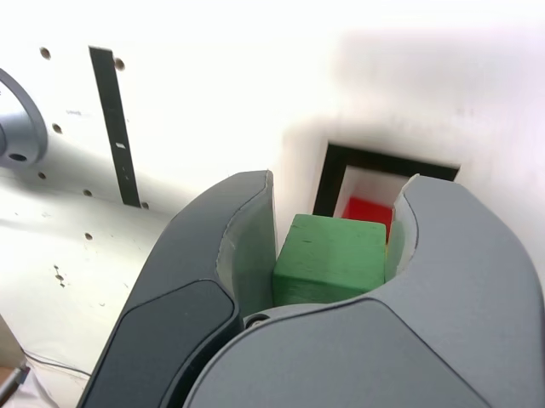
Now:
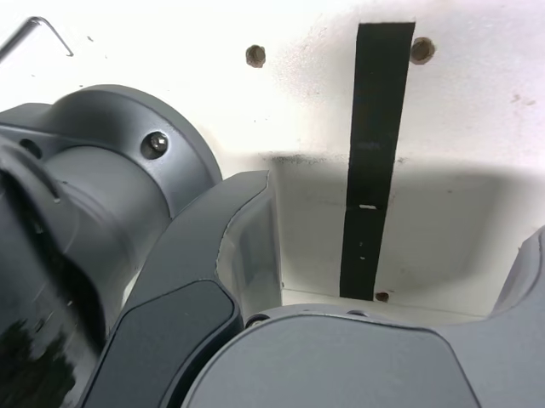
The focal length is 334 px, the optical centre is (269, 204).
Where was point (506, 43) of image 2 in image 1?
[151, 67]
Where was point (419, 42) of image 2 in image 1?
[117, 59]
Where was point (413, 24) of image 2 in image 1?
[111, 51]
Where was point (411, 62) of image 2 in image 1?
[116, 69]
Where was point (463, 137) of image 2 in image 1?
[151, 111]
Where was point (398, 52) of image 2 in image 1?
[109, 63]
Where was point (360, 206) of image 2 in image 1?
[116, 144]
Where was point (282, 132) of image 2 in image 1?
[68, 96]
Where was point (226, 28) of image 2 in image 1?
[27, 36]
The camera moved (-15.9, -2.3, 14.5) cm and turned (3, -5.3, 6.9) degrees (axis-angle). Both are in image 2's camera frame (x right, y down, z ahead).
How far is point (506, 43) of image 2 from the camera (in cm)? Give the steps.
In image 1: (151, 67)
Lens distortion: small
Corrected for the turn = (151, 67) rotated by (-3, 5.3, -6.9) degrees = (173, 103)
Disparity in x = 173 - 506 = -333 px
Pixels from centre = 173 - 269 = -96 px
Depth = (focal length * move right - pixels from centre * move ahead) / disparity = (334 * (-15.9) - (-96) * 14.5) / (-333) = (-5310.6 - (-1392)) / (-333) = -3918.6 / (-333) = 11.8 cm
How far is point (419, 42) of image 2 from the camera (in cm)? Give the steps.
In image 1: (117, 59)
Lens distortion: small
Corrected for the turn = (117, 59) rotated by (-3, 5.3, -6.9) degrees = (141, 101)
Disparity in x = 141 - 419 = -278 px
Pixels from centre = 141 - 269 = -128 px
Depth = (focal length * move right - pixels from centre * move ahead) / disparity = (334 * (-15.9) - (-128) * 14.5) / (-278) = (-5310.6 - (-1856)) / (-278) = -3454.6 / (-278) = 12.4 cm
